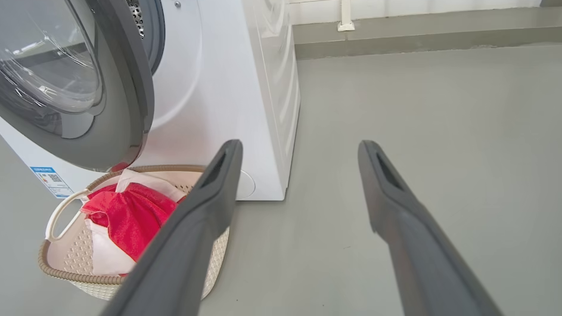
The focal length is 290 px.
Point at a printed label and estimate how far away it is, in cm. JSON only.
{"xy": [45, 173], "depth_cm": 72.7}
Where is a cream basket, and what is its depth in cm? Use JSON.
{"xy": [64, 258], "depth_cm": 53.2}
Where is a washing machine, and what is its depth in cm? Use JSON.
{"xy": [98, 11], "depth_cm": 29.7}
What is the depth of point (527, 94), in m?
0.95
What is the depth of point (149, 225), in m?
0.54
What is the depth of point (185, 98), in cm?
54.2
